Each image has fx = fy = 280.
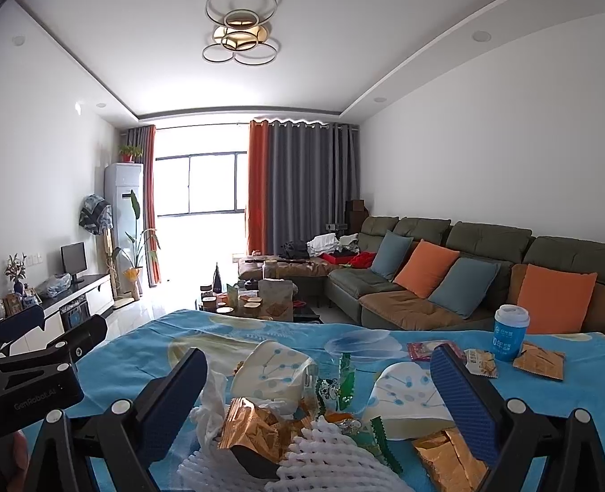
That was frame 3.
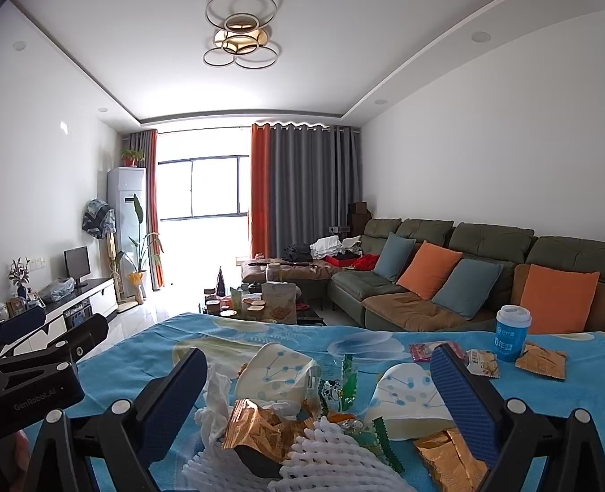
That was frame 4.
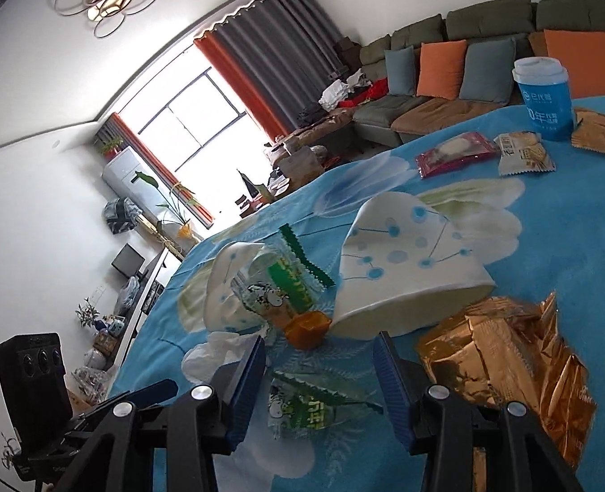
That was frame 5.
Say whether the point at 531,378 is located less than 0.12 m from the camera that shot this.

Yes.

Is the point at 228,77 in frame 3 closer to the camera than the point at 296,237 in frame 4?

Yes.

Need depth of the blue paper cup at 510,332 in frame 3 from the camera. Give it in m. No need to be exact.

0.3

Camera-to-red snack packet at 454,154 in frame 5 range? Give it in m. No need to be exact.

0.2

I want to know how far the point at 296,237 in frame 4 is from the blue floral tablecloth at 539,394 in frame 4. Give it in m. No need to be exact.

3.8

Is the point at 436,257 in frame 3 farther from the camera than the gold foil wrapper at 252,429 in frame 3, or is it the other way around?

point at 436,257 in frame 3

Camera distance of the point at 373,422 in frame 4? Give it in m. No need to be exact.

0.2

